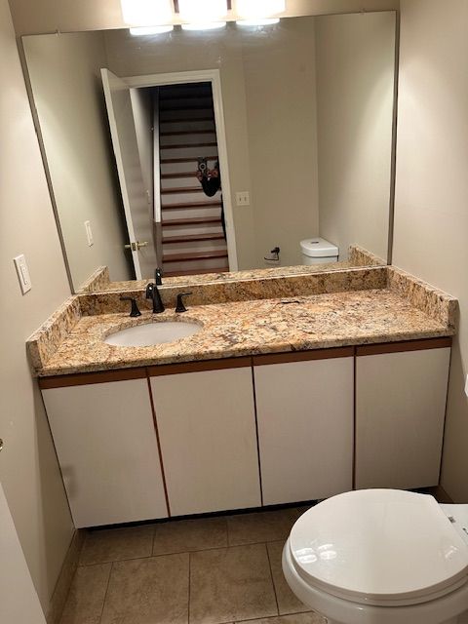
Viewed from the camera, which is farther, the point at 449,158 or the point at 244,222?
the point at 244,222

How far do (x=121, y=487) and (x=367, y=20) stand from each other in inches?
80.8

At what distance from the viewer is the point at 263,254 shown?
6.60ft

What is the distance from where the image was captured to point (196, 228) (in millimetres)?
1993

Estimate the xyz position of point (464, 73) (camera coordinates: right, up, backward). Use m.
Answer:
(0.68, 0.71, -1.29)

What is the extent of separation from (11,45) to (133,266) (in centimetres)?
93

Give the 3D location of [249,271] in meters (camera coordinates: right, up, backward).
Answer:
(0.07, 0.19, -2.01)

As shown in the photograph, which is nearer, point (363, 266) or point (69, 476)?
point (69, 476)

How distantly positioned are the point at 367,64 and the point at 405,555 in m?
1.78

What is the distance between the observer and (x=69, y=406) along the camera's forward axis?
1551mm

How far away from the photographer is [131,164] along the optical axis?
2.01m

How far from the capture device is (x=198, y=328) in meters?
1.82

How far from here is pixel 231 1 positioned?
1.65 m

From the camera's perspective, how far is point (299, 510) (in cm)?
188

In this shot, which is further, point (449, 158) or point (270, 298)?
point (270, 298)

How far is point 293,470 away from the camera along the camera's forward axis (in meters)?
1.70

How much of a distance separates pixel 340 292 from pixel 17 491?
58.3 inches

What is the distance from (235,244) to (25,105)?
3.22 feet

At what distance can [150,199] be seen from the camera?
6.80 feet

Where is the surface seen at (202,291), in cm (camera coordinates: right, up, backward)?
(-14, 9, -196)

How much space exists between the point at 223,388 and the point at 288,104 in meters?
1.21
